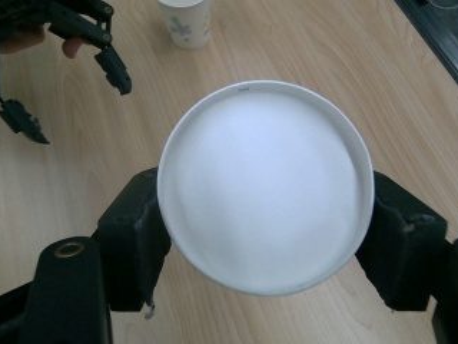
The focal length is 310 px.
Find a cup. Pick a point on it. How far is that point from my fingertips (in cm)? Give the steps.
Where the fingertips would meet: at (255, 189), depth: about 11.2 cm
Cup: at (186, 30), depth: about 38.8 cm
Ahead = object depth - fingertip depth = 38.8 - 11.2 = 27.6 cm
Right of the fingertips: about -6.4 cm
Down from the fingertips: about -18.3 cm
Distance = sqrt(ahead^2 + right^2 + down^2) = sqrt(27.6^2 + (-6.4)^2 + (-18.3)^2) = 33.7 cm
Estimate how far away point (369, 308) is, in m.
0.314
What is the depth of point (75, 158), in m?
0.374
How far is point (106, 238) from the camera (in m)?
0.066
